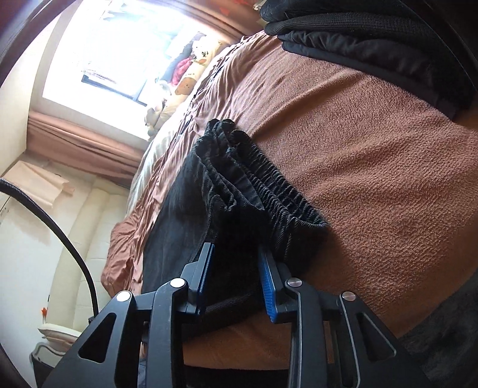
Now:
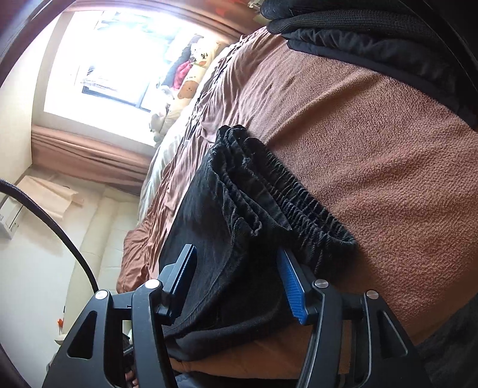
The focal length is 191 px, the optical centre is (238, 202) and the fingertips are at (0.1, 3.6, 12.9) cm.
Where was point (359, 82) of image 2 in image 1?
[343, 80]
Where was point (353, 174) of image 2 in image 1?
[329, 161]
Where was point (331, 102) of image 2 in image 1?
[314, 98]
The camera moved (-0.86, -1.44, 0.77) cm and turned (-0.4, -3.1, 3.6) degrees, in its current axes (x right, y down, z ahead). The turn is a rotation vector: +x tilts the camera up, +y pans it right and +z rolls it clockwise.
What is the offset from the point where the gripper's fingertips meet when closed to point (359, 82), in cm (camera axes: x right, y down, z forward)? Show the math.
In image 1: (343, 80)
Lens distortion: large, but it mostly cancels out here
Corrected for the turn = (343, 80) rotated by (0.4, 3.1, -3.6) degrees = (349, 67)
Parallax in y = 67 − 82 = -15 px
Pixels from centre = 67 − 202 = -135 px
Depth = (focal length × move down − pixels from centre × move ahead) ÷ parallax = (191 × (-1.44) − (-135) × 0.77) ÷ (-15) = (-275.04 − (-103.95)) ÷ (-15) = -171.09 ÷ (-15) = 11.4 cm
Right of the camera ≈ 10.4 cm
Down from the camera ≈ -10.3 cm
Offset = (right, down, depth) − fingertips = (10.4, -10.3, 11.4) − (0.1, 3.6, 12.9) = (10.3, -13.9, -1.5) cm
Between the fingers? no
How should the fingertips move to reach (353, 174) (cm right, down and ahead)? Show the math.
In image 1: (329, 161)
Lens distortion: large, but it mostly cancels out here
Corrected for the turn = (329, 161) rotated by (0.4, 3.1, -3.6) degrees = (339, 152)
Parallax in y = 152 − 174 = -22 px
Pixels from centre = 152 − 202 = -50 px
Depth = (focal length × move down − pixels from centre × move ahead) ÷ parallax = (191 × (-1.44) − (-50) × 0.77) ÷ (-22) = (-275.04 − (-38.5)) ÷ (-22) = -236.54 ÷ (-22) = 10.8 cm
Right of the camera ≈ 7.6 cm
Down from the camera ≈ -1.8 cm
Offset = (right, down, depth) − fingertips = (7.6, -1.8, 10.8) − (0.1, 3.6, 12.9) = (7.5, -5.4, -2.1) cm
Between the fingers? no
